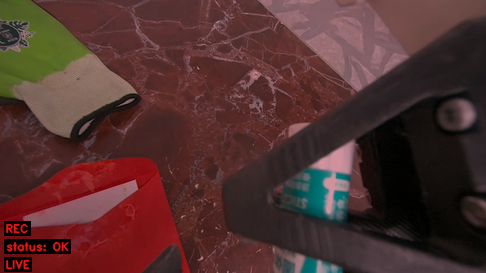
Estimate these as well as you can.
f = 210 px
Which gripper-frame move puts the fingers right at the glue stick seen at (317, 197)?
0.02 m to the right, then 0.04 m up, then 0.01 m back
